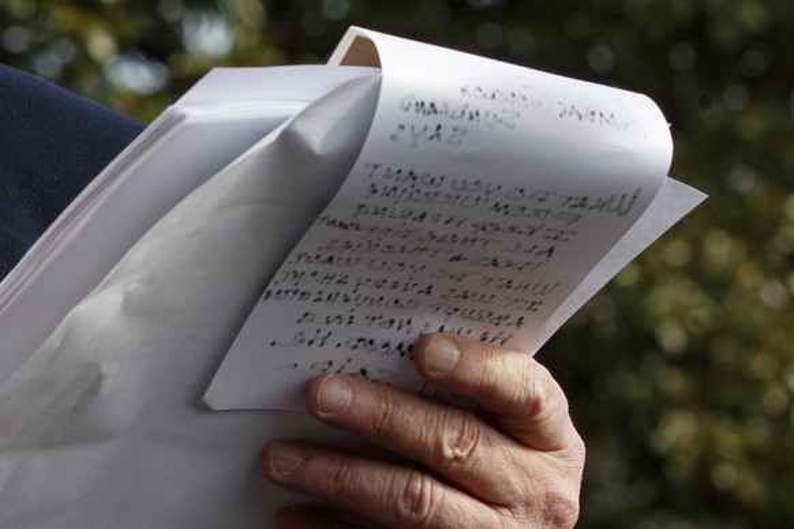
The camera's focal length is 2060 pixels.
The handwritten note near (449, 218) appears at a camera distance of 27.1 inches.
